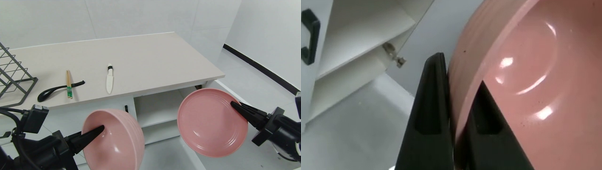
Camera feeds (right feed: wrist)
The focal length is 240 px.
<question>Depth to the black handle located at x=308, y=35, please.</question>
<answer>Somewhere near 29.1 cm.</answer>
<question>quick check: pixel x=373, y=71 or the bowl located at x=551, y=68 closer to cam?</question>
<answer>The bowl located at x=551, y=68.</answer>
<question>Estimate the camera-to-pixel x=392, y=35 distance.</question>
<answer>Depth: 66.7 cm.</answer>
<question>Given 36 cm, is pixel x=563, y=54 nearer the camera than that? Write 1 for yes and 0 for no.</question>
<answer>1</answer>
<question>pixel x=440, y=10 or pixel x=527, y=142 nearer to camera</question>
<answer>Should be pixel x=527, y=142.</answer>
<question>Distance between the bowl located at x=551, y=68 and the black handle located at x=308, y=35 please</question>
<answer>They're about 28.3 cm apart.</answer>
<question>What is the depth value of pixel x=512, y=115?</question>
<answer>Estimated at 17.6 cm.</answer>
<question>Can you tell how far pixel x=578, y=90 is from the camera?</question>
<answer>Estimated at 17.8 cm.</answer>
